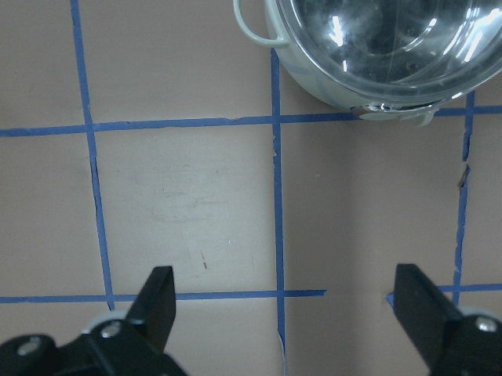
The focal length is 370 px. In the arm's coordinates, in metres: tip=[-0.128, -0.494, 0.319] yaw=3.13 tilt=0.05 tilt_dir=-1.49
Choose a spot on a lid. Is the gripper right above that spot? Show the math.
Lid: at (396, 51)
Going straight down, the gripper lands at: (273, 177)
Gap right in the picture ~ 0.132 m
Gap up in the picture ~ 0.143 m
Picture right, in the arm's axes = (cos(yaw), sin(yaw)) = (cos(3.13), sin(3.13)) = (-1.000, 0.012)
Picture up, in the arm's axes = (-sin(yaw), cos(yaw)) = (-0.012, -1.000)
Move = gap right * picture right + gap up * picture up = 0.132 * (-1.000, 0.012) + 0.143 * (-0.012, -1.000) = (-0.134, -0.141) m
New position = tip + move = (-0.128, -0.494) + (-0.134, -0.141) = (-0.262, -0.635) m
Distance to move = sqrt((-0.134)**2 + (-0.141)**2) = 0.195 m
Lined up (within 0.02 m)? 0.195 >= 0.02, so no
